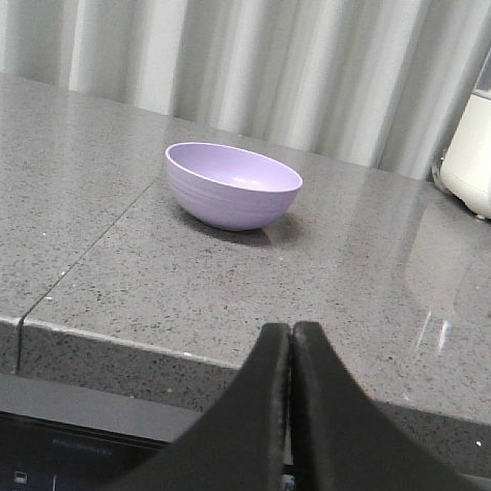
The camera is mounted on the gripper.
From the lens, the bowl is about 447 mm away.
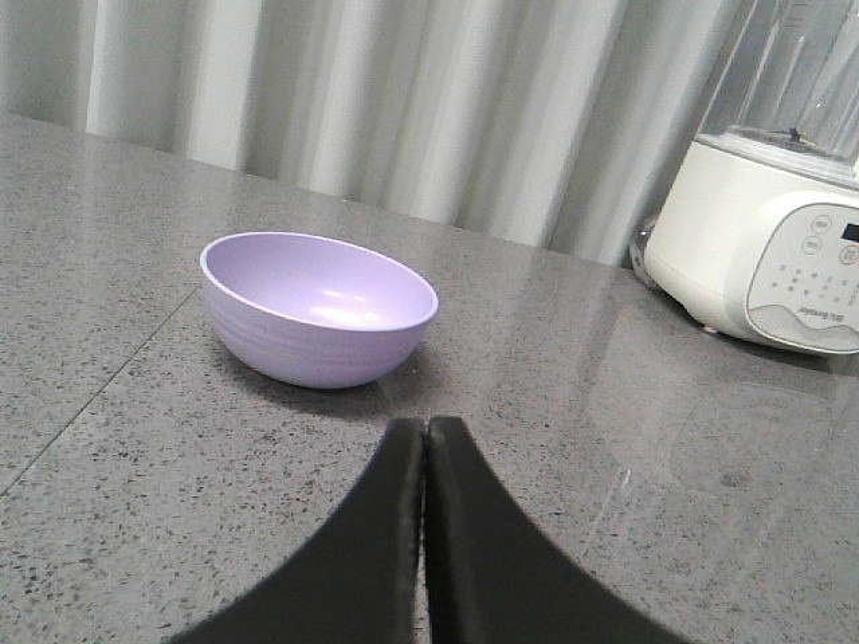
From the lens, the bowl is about 329 mm away.
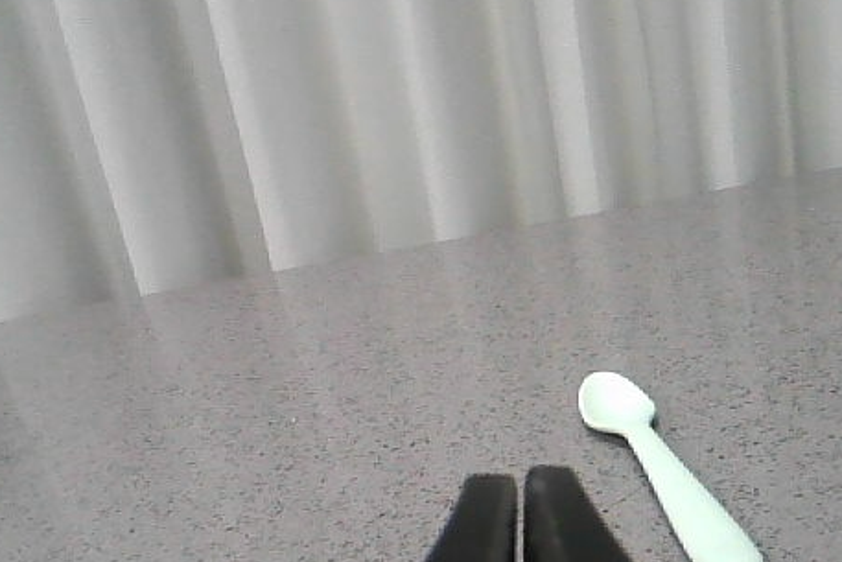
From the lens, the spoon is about 423 mm away.
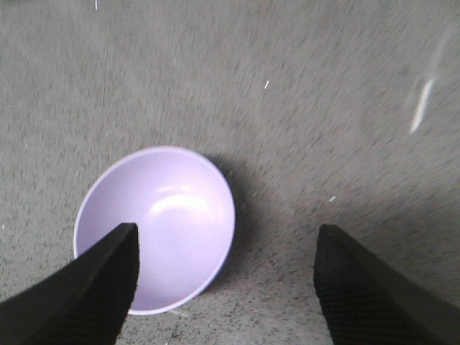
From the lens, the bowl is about 336 mm away.
